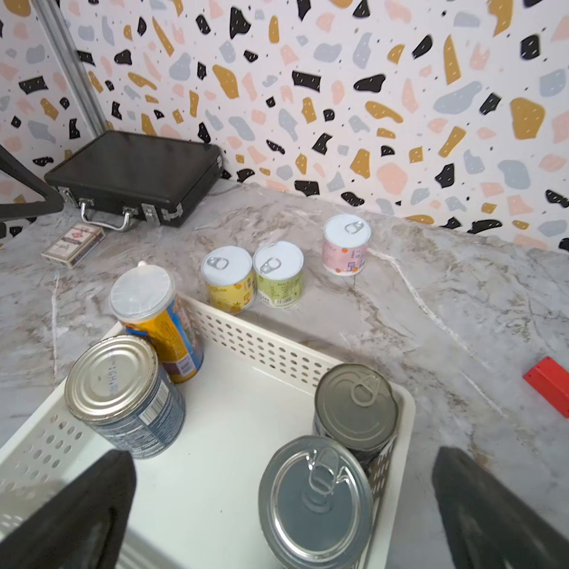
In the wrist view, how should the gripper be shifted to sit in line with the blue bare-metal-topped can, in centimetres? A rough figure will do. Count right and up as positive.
+2, -16
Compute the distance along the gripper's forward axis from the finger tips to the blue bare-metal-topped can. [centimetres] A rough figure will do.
8
